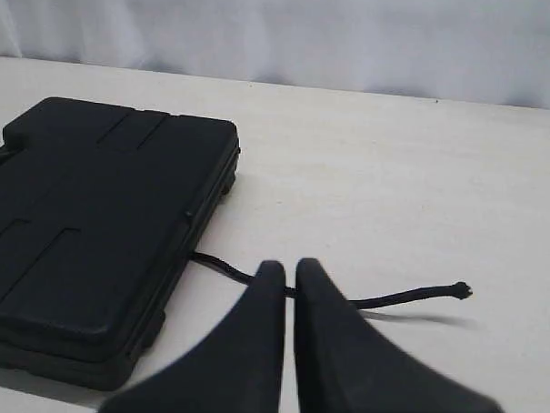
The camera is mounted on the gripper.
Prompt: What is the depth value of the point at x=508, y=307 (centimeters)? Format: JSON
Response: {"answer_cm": 35.5}

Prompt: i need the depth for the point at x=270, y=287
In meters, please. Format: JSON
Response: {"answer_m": 0.098}

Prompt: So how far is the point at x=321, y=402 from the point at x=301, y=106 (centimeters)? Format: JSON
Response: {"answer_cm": 59.2}

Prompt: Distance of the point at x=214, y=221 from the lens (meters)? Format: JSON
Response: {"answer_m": 0.423}

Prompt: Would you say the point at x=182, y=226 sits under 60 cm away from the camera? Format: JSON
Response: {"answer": true}

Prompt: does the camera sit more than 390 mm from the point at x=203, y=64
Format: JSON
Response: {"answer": true}

